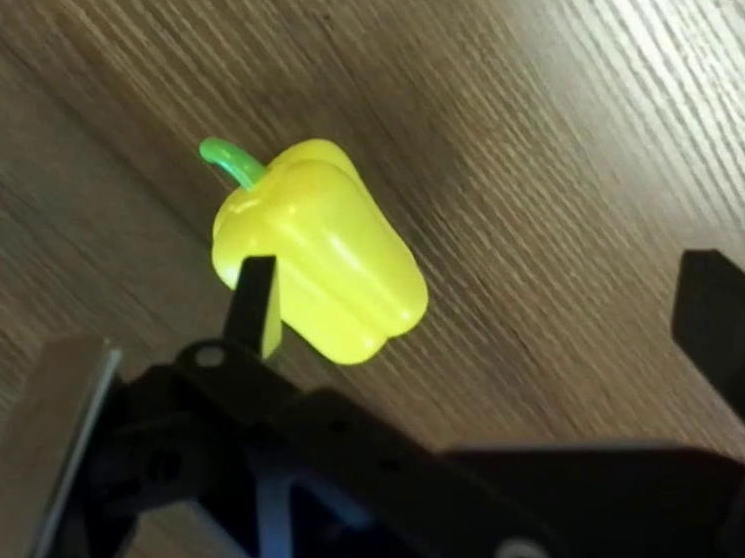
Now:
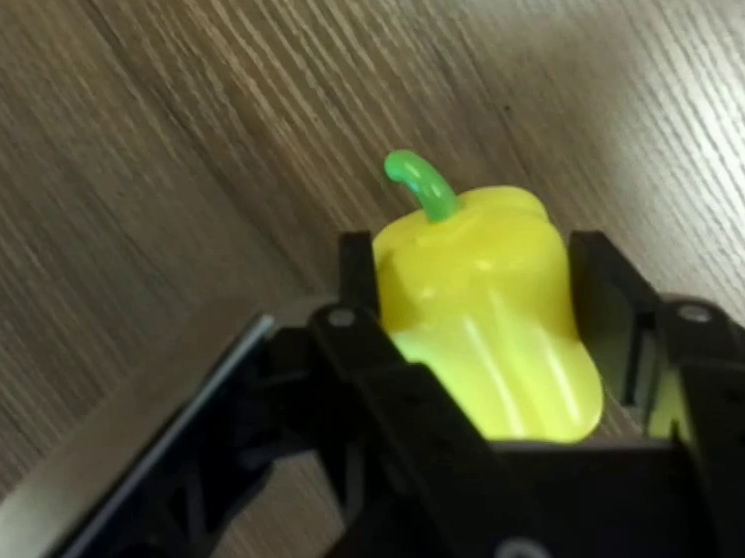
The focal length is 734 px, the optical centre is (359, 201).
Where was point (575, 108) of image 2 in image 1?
[389, 12]
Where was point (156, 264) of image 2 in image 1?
[17, 194]
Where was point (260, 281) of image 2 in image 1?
[119, 201]
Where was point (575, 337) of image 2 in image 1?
[383, 222]
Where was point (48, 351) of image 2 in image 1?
out of view
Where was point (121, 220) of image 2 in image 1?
out of view
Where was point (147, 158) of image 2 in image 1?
out of view
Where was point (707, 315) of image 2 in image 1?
on the gripper
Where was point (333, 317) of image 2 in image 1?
on the gripper
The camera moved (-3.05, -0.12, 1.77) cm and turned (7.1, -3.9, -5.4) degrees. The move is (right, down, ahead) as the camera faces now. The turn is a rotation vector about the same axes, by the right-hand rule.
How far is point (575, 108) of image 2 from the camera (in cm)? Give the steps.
In image 1: (389, 12)
Lens distortion: small
With the camera's turn undone = (389, 12) rotated by (-7.1, 3.9, 5.4) degrees = (451, 111)
Shift in x = 451 − 575 = -124 px
Pixels from centre = 451 − 359 = 92 px
Depth = (focal length × move right − pixels from centre × move ahead) / shift = (734 × (-3.05) − 92 × 1.77) / (-124) = (-2238.7 − 162.84) / (-124) = -2401.54 / (-124) = 19.4 cm
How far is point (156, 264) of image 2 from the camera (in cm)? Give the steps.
In image 1: (17, 194)
Lens distortion: small
With the camera's turn undone = (17, 194) rotated by (-7.1, 3.9, 5.4) degrees = (73, 255)
Shift in x = 73 − 156 = -83 px
Pixels from centre = 73 − 359 = -286 px
Depth = (focal length × move right − pixels from centre × move ahead) / shift = (734 × (-3.05) − (-286) × 1.77) / (-83) = (-2238.7 − (-506.22)) / (-83) = -1732.48 / (-83) = 20.9 cm
